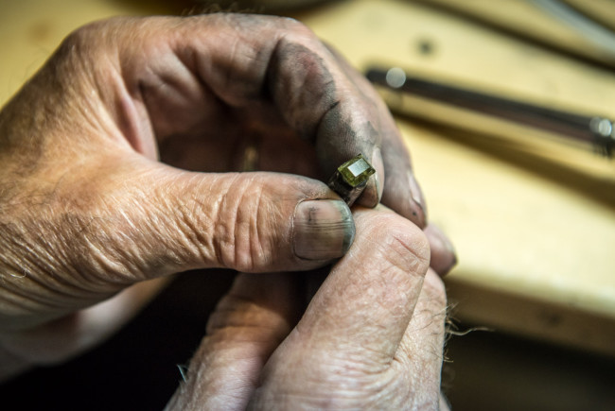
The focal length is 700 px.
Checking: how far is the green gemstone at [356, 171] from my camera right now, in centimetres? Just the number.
15.9
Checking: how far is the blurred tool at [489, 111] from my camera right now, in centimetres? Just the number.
25.0
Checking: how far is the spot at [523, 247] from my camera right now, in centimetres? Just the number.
22.1
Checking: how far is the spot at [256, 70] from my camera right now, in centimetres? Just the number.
19.1
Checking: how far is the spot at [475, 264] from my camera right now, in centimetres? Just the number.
21.5
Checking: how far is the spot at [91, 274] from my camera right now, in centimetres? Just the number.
16.7
